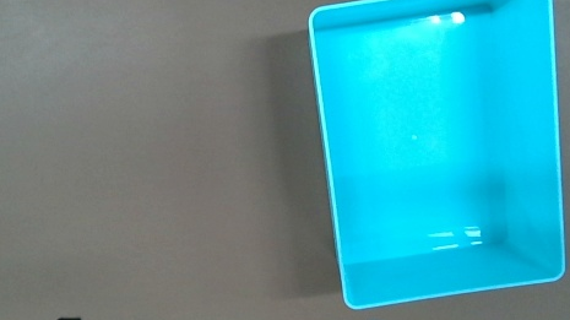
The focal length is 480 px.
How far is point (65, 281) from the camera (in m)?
0.617
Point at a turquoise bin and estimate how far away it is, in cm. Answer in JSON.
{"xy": [435, 82], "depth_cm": 57.6}
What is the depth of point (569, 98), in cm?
57.9
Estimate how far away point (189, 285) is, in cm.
61.7
